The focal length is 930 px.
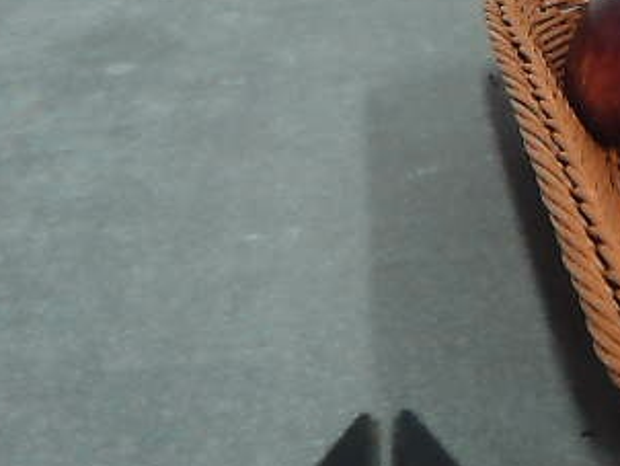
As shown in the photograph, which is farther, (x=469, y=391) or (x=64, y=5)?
(x=64, y=5)

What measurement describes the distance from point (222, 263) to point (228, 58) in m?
0.20

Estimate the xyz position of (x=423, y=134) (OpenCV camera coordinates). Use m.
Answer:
(0.053, -0.046, 0.432)

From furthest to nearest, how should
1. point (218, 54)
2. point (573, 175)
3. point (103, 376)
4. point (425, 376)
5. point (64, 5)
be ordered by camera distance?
1. point (64, 5)
2. point (218, 54)
3. point (103, 376)
4. point (425, 376)
5. point (573, 175)

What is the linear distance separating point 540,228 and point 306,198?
0.10m

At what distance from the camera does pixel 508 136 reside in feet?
1.38

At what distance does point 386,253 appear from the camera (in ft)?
1.18

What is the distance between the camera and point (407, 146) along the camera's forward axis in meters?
0.42

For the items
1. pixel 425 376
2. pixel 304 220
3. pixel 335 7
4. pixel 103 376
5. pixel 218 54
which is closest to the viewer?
pixel 425 376

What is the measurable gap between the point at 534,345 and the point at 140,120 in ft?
0.85

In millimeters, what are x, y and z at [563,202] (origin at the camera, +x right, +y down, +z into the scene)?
(74, -9, 267)

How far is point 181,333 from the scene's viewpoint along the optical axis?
1.103ft

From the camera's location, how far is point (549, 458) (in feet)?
0.86

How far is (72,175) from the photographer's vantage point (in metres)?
0.44

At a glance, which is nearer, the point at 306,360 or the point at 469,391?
the point at 469,391

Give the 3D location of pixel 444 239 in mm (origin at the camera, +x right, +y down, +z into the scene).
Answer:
(52, 2, 360)

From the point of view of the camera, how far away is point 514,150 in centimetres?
40.8

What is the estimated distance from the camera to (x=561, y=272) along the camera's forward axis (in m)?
0.33

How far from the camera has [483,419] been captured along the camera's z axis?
0.917ft

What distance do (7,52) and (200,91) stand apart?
157 millimetres

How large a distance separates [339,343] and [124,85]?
0.26 m

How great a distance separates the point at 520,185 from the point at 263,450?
167 mm
